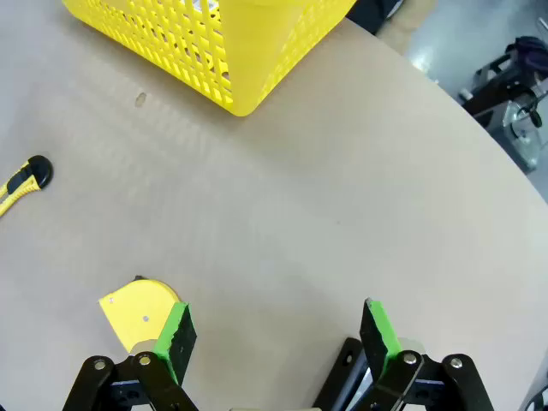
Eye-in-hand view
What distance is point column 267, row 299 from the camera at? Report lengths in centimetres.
about 24.7 centimetres
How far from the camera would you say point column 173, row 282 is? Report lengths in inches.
about 9.4 inches
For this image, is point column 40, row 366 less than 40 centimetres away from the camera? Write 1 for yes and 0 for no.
1
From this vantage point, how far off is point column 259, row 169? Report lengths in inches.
about 10.5 inches
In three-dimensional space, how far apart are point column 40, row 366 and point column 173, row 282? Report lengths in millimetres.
about 166 millimetres
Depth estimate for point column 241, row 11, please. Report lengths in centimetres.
about 11.7 centimetres
